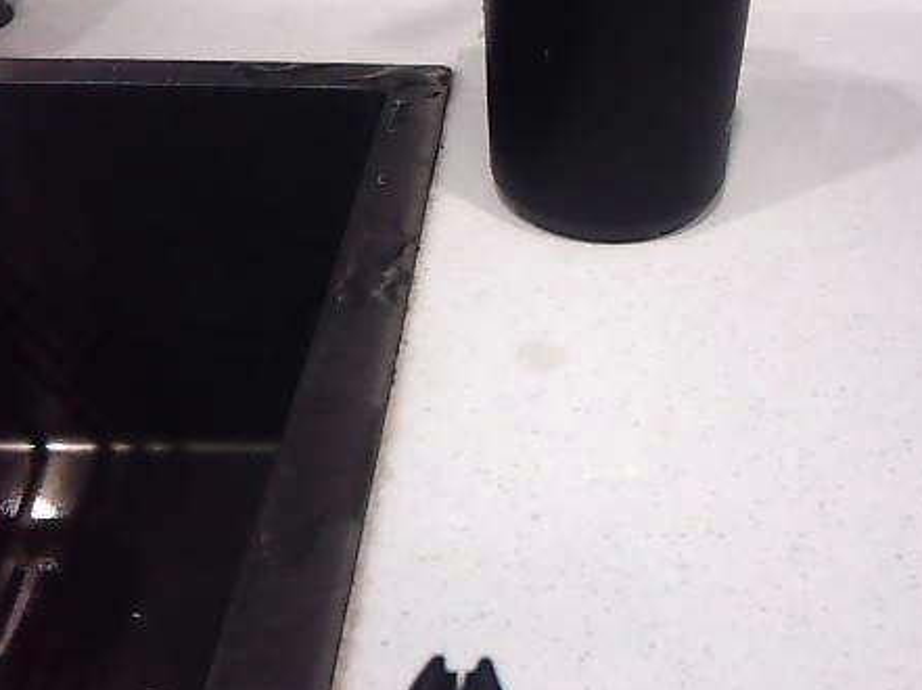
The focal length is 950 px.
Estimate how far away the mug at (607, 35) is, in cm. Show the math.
True size ≈ 8.0 cm
Endpoints: (486, 35), (745, 35)
Size in pixels = 745 - 486 = 259 px
Depth = focal length * true size / size in pixels = 950 * 8.0 / 259 = 29.3 cm
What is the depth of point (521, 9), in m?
0.277
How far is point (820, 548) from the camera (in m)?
0.220
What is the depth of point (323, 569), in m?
0.209
